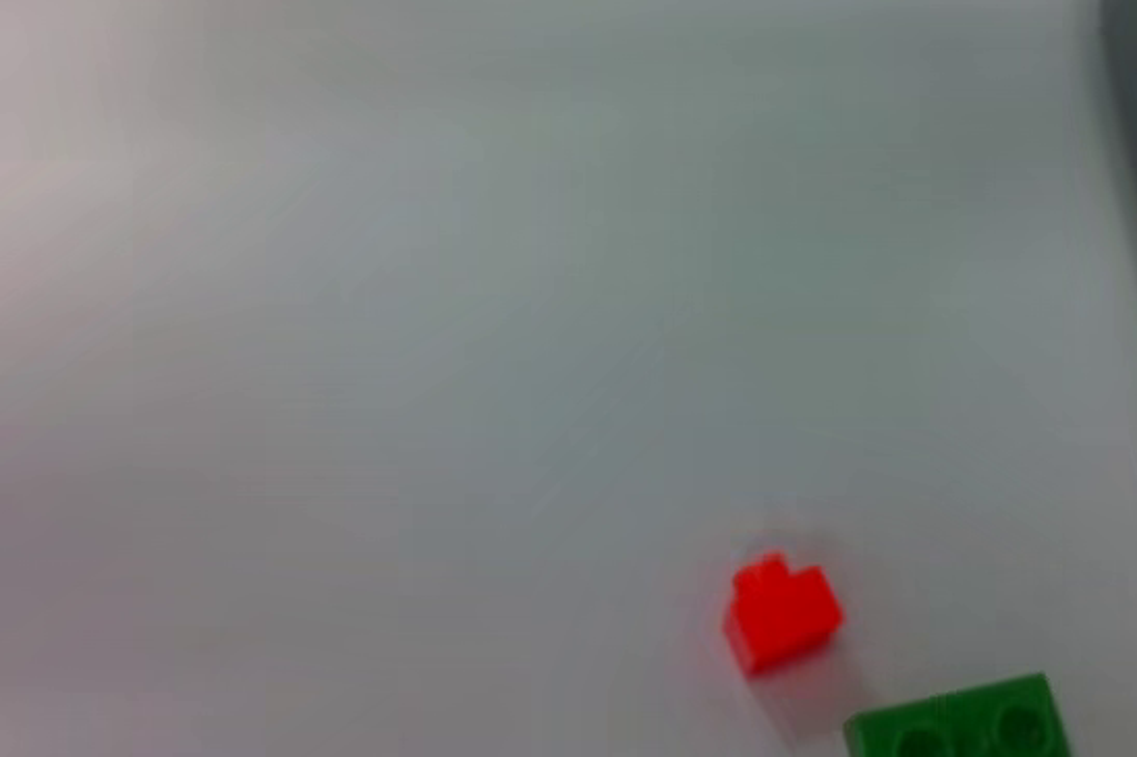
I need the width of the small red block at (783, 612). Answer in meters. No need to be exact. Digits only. 0.02
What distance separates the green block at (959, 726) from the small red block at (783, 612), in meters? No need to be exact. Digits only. 0.03
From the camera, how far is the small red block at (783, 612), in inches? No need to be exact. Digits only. 8
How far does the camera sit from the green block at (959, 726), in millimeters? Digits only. 193
